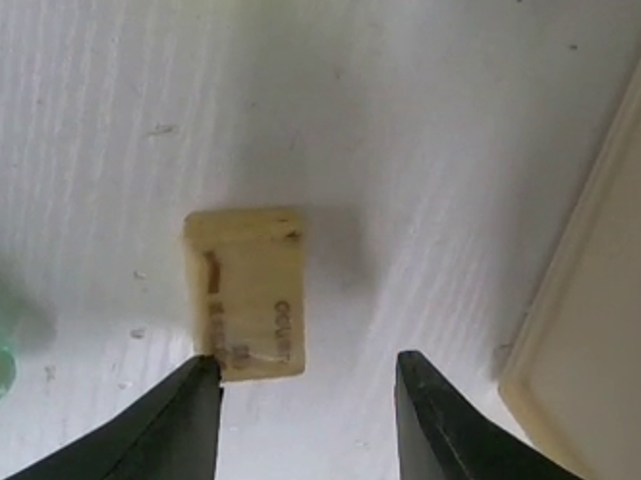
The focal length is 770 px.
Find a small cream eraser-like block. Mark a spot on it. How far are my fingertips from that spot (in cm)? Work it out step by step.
Where the fingertips would meet: pixel (307, 372), depth ≈ 14.9 cm
Small cream eraser-like block: pixel (242, 253), depth ≈ 14.6 cm
Forward = object depth - fingertip depth = 14.6 - 14.9 = -0.3 cm
Right of the fingertips ≈ -1.2 cm
Down from the fingertips ≈ -2.3 cm
Total distance = √(forward² + right² + down²) = √((-0.3)² + (-1.2)² + (-2.3)²) = 2.6 cm
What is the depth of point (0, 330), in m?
0.15
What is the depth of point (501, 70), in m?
0.15
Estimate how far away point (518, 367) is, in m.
0.18
